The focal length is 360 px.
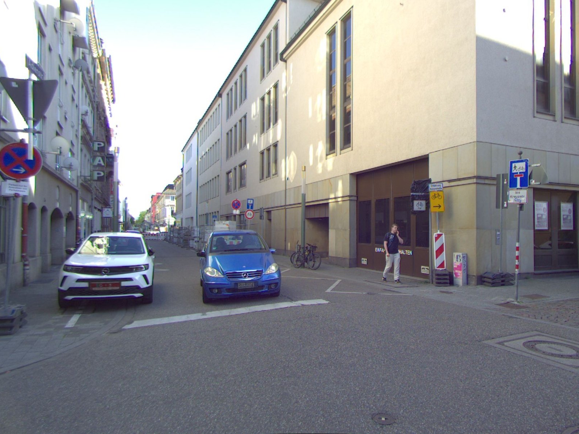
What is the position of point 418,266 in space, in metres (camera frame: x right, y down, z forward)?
(4.56, 1.67, 12.28)

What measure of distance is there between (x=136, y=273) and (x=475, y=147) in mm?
9357

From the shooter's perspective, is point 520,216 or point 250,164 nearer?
point 520,216

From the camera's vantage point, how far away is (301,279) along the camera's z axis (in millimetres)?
10949

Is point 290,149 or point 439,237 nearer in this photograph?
point 439,237

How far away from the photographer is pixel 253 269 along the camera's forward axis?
810cm

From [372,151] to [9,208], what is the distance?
38.6 ft

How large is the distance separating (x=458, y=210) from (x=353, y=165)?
5983mm

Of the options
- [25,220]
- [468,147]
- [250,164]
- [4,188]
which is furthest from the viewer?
[250,164]

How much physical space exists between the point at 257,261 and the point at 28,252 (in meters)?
8.35

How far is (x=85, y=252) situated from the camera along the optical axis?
8207mm

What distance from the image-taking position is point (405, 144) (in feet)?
41.0

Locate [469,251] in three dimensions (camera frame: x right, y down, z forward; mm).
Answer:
(5224, 967, 9997)

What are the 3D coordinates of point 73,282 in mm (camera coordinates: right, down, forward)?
(-4173, 1226, 7206)

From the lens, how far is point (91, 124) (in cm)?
2691

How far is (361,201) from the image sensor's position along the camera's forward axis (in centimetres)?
1641

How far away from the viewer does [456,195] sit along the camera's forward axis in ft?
34.2

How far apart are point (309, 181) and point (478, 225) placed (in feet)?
35.1

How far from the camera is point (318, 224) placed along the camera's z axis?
2087 centimetres

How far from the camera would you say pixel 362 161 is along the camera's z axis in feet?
49.0

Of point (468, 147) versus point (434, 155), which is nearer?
point (468, 147)

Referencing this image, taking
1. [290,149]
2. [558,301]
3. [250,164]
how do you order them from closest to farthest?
1. [558,301]
2. [290,149]
3. [250,164]

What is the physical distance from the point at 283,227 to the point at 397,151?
1137 centimetres
